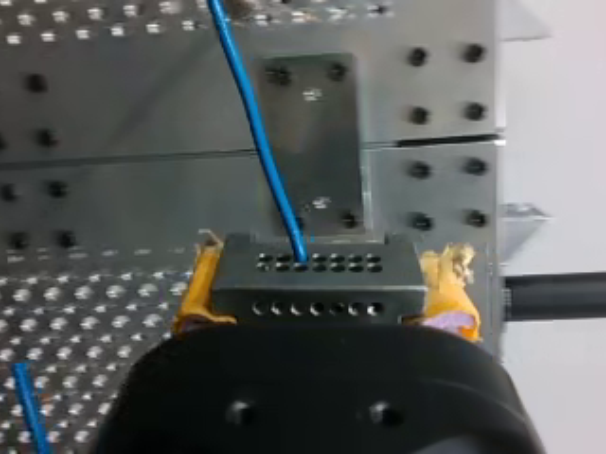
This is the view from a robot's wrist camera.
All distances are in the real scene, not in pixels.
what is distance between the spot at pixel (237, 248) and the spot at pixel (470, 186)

8.8 inches

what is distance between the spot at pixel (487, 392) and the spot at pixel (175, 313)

11.8 inches

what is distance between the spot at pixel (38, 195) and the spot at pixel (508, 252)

11.1 inches

